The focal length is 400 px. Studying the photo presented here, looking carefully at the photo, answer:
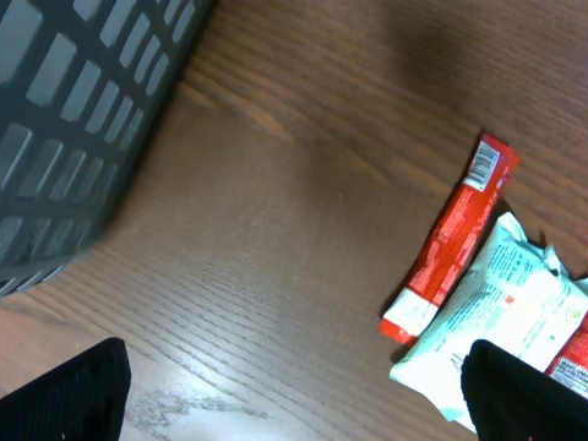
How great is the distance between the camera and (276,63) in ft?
0.947

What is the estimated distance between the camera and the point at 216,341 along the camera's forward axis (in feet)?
0.911

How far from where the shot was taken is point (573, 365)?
0.250m

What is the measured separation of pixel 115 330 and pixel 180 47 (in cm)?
19.8

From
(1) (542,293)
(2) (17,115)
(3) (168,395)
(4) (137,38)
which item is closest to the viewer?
(2) (17,115)

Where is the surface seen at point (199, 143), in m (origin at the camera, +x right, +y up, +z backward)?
(-0.068, 0.055, -0.286)

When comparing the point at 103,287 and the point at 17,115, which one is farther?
the point at 103,287

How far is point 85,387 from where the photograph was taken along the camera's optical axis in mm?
78

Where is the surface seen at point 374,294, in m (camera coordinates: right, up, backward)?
(0.056, -0.052, -0.278)

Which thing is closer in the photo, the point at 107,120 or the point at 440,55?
the point at 107,120

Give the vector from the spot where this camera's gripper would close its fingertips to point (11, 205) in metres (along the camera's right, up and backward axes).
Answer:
(-0.113, 0.040, -0.063)

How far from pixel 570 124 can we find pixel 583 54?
0.053 m

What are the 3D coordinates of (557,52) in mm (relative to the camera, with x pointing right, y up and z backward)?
(192, 122, -287)

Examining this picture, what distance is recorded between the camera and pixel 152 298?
11.02 inches

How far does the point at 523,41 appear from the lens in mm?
288

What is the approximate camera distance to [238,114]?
287 mm

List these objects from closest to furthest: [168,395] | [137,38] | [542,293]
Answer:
[137,38] < [542,293] < [168,395]

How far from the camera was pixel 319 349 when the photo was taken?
276 mm

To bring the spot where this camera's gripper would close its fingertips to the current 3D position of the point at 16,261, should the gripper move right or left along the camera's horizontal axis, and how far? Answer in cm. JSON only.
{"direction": "left", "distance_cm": 12.6}

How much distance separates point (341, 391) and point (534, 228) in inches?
6.98

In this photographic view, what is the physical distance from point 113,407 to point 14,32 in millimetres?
115

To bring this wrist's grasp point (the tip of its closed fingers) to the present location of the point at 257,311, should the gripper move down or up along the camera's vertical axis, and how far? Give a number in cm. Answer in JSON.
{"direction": "down", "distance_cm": 3.0}

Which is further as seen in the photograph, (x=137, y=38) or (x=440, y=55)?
(x=440, y=55)

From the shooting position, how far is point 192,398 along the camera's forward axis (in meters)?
0.276

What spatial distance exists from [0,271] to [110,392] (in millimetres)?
123

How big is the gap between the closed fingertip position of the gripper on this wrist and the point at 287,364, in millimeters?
192
